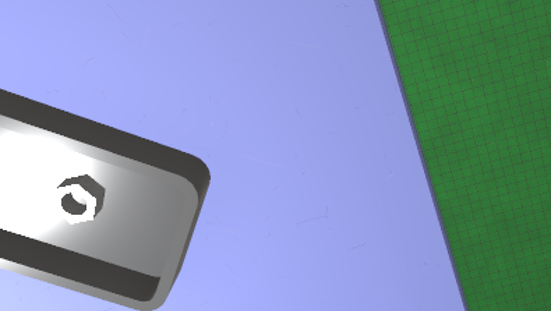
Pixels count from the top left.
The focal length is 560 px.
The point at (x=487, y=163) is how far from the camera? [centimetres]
121.6 cm

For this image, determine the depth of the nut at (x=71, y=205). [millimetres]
392 mm

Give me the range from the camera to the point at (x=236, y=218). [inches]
15.3 in

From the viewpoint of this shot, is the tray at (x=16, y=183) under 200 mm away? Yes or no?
no

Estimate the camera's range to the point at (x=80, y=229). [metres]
0.407 m

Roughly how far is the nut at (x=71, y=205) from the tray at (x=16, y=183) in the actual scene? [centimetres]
3.9 cm

